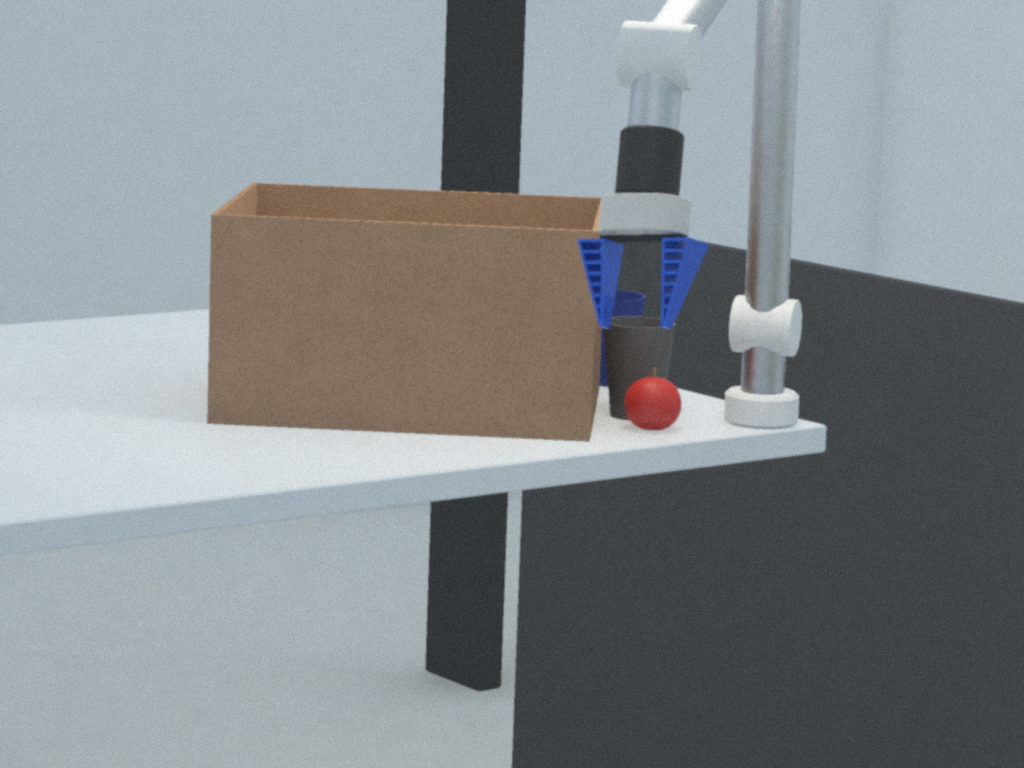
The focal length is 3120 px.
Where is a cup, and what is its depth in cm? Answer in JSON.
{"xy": [634, 356], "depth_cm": 334.4}
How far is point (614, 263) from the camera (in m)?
2.865
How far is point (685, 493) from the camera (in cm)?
412.1
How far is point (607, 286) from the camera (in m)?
2.856
